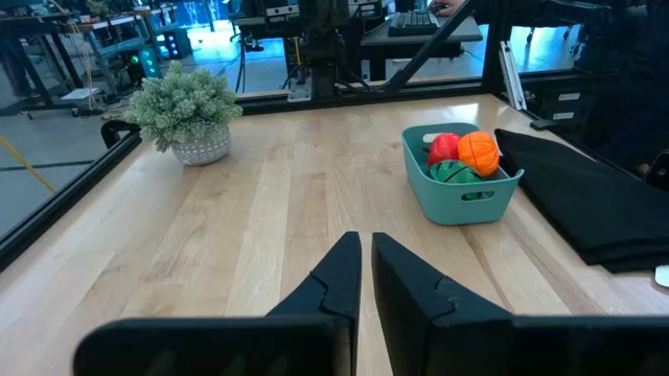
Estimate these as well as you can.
How far does the teal tupperware @ [459, 202] lie from the point of view of this shot?
a: 15.9 cm b: 7.3 cm c: 34.5 cm
c
How far from the camera would you say the orange ball @ [480, 151] is?
a: 9.2 cm b: 37.3 cm c: 18.6 cm
b
In this picture, how far from the camera is the cloth @ [585, 198]?
a: 75.8 cm b: 36.3 cm c: 52.4 cm
b
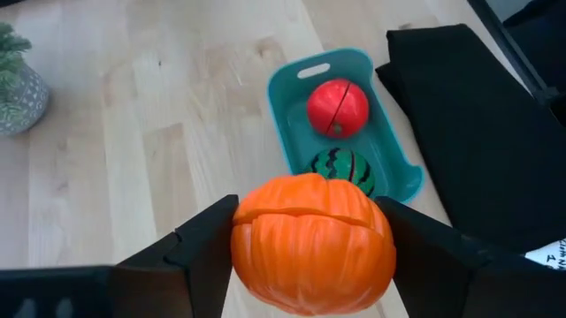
How far does the ribbed orange ball @ [311, 243] lie from the point of view of this shot?
a: 21.2 cm b: 7.4 cm c: 12.5 cm
b
How far from the camera would you say the spot at [535, 173] is?
a: 36.0 cm b: 24.9 cm
b
In this picture, how far from the camera is the spot at [464, 54]?
a: 57.1 cm b: 29.0 cm c: 7.5 cm d: 14.7 cm
b
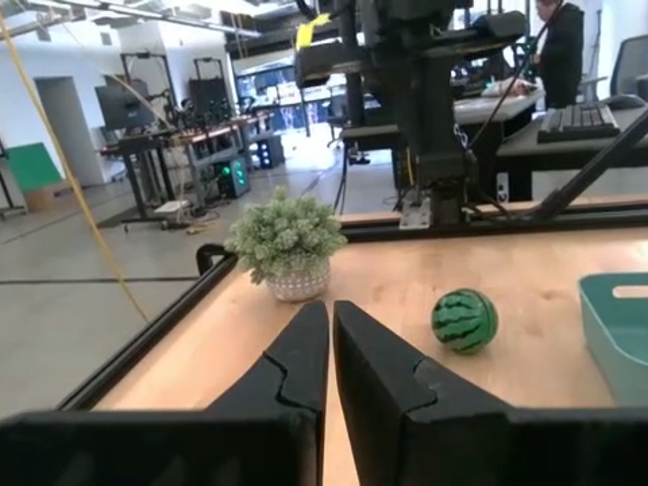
How far does the spot at [332, 373] lie from the point of view of this shot?
a: 6.2 cm b: 43.3 cm c: 22.6 cm d: 11.8 cm
b
How far from the camera would you say the spot at [56, 265] is?
a: 544.1 cm b: 805.1 cm c: 367.8 cm
c
In this picture, how far from the camera is the fuzzy pale-green potted plant @ [286, 243]?
a: 53.2 cm b: 114.9 cm
a
